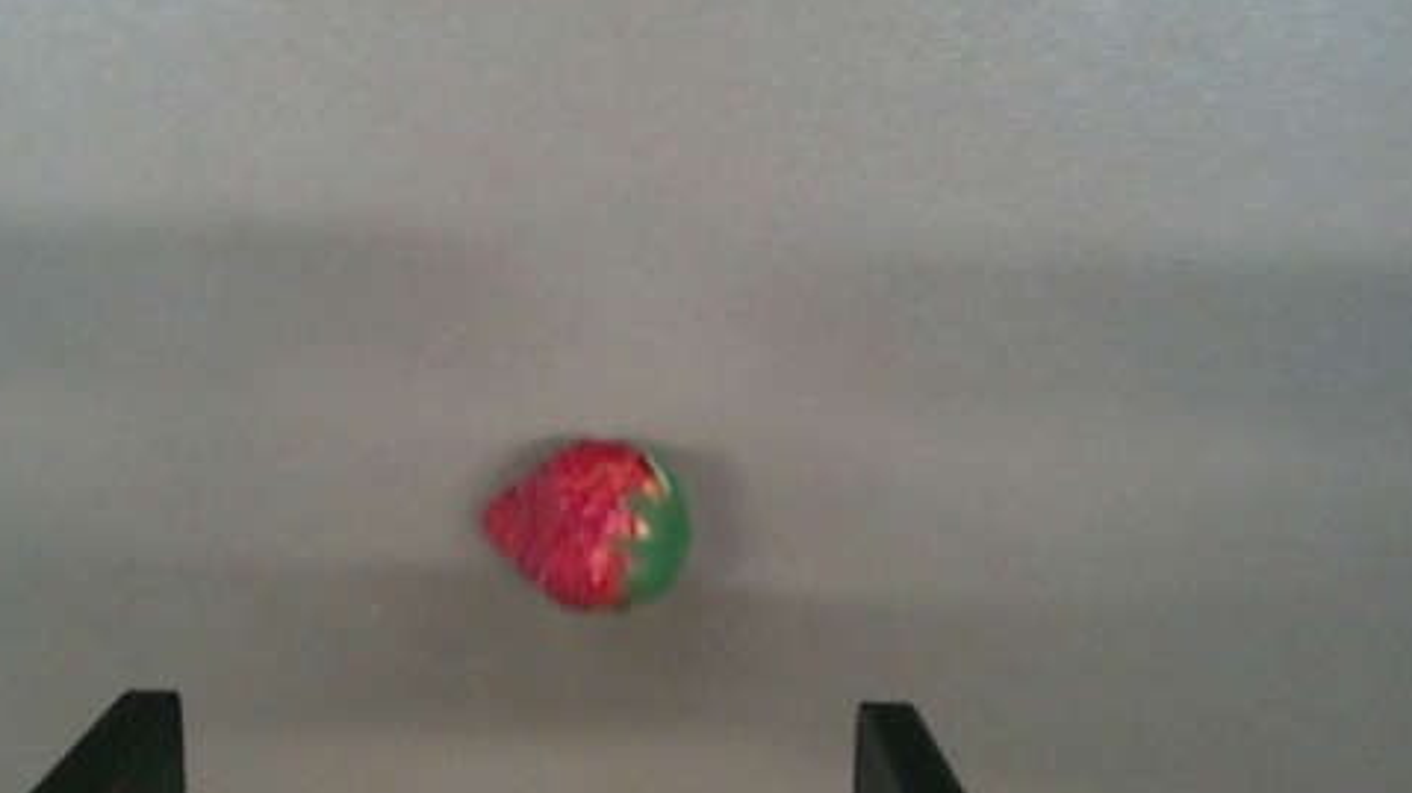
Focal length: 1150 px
### Does the width of the strawberry exceed 60 mm? Reply YES or NO.
NO

### the depth at the strawberry? Give it in mm. Digits only.
201

